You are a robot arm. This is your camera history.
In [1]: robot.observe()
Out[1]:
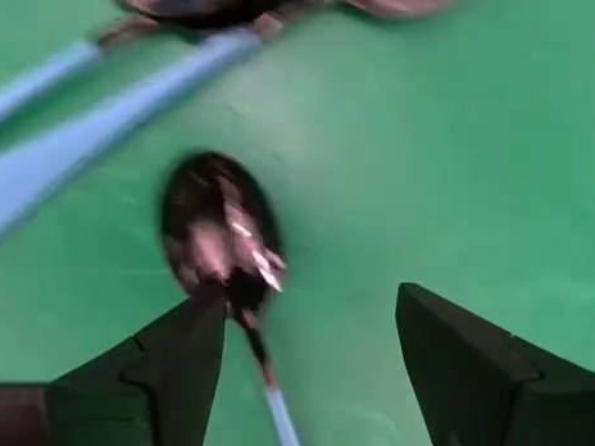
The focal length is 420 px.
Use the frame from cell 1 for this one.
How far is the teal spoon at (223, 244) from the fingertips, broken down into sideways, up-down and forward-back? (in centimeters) It's 2.3 centimetres to the left, 0.9 centimetres up and 1.9 centimetres forward.
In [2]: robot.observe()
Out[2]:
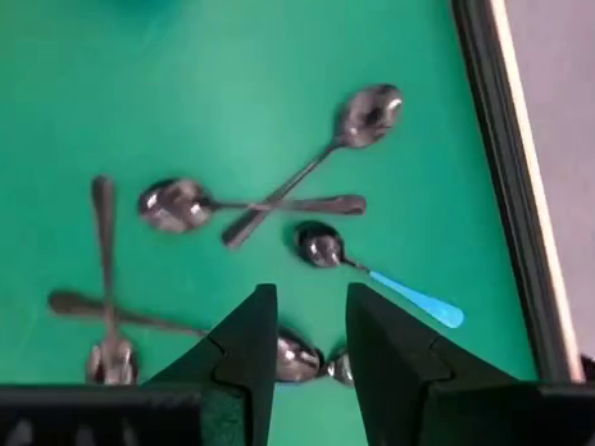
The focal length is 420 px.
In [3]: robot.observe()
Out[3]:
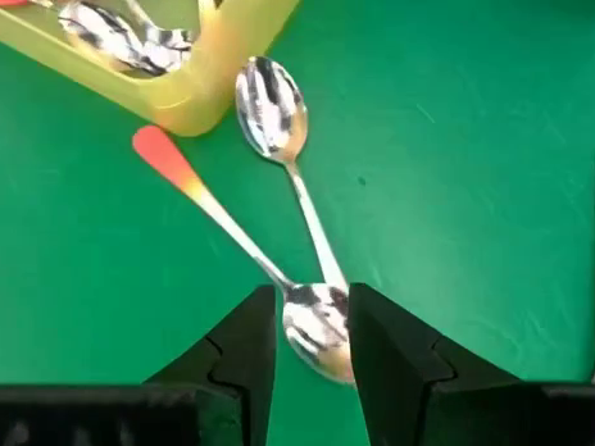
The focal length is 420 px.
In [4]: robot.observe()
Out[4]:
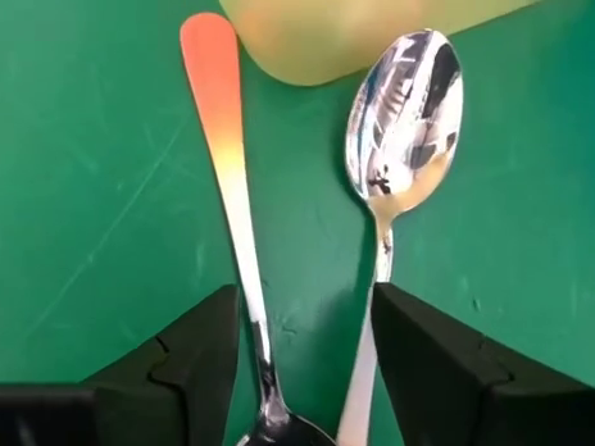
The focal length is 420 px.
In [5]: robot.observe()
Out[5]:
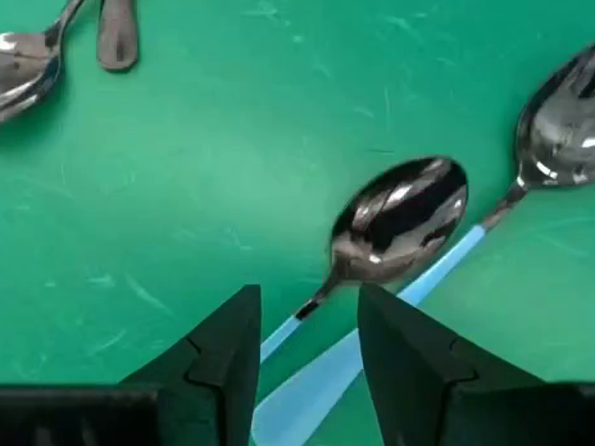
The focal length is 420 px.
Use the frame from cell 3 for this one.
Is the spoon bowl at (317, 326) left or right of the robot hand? Right, no doubt.
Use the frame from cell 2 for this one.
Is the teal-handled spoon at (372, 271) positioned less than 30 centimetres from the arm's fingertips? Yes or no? Yes
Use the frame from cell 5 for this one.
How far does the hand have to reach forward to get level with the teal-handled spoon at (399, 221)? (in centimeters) Roughly 4.5 centimetres.
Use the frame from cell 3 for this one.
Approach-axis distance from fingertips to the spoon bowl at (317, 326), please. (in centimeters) It's 6.0 centimetres.
